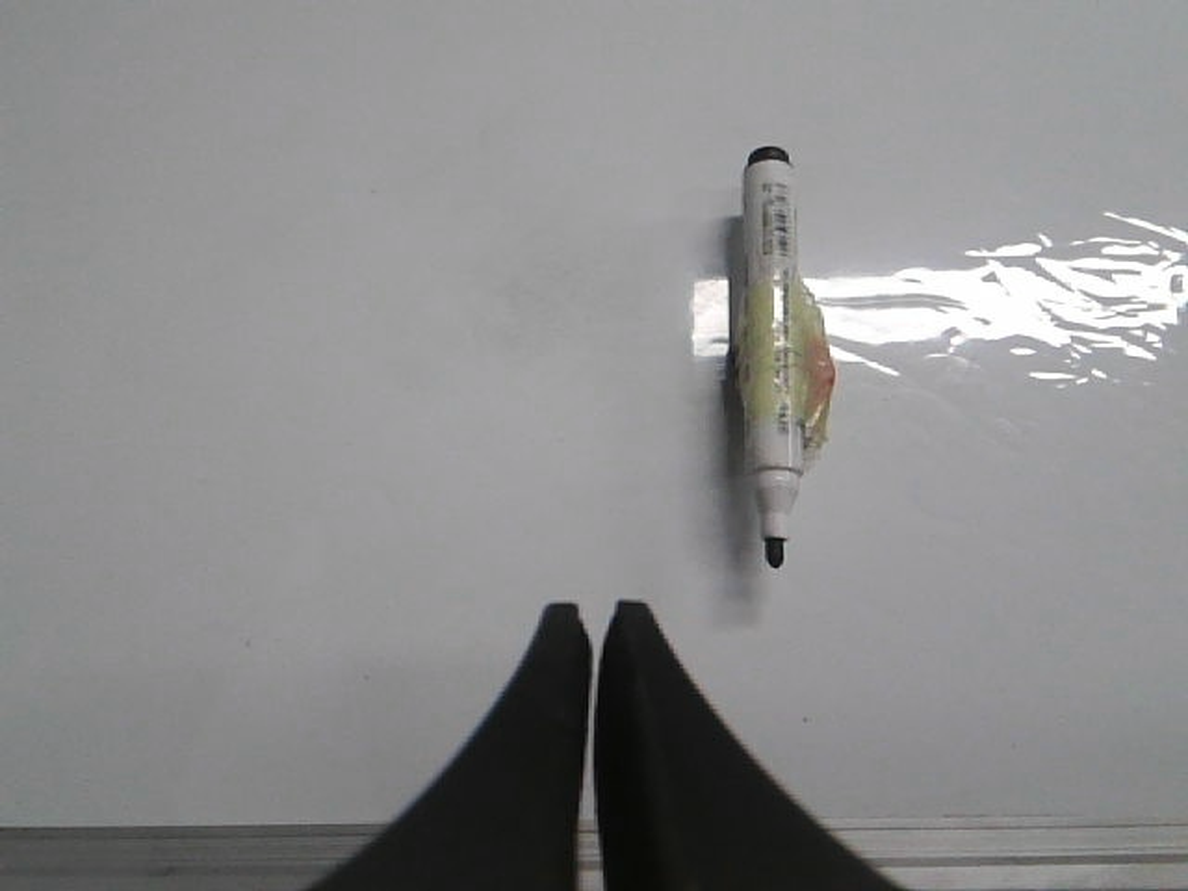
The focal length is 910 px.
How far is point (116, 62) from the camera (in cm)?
34.5
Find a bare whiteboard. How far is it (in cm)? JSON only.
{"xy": [281, 372], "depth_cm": 29.7}
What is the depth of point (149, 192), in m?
0.324
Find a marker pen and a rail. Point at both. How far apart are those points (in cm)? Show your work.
Marker pen: pixel (780, 355), depth ≈ 25.9 cm
Rail: pixel (188, 852), depth ≈ 24.8 cm
Gap across the image ≈ 21.0 cm
Depth gap = 25.9 - 24.8 = 1.1 cm
Straight-line distance = √(gap across the image² + depth gap²) = √(21.0² + 1.1²) = 21.0 cm
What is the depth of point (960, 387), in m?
0.282
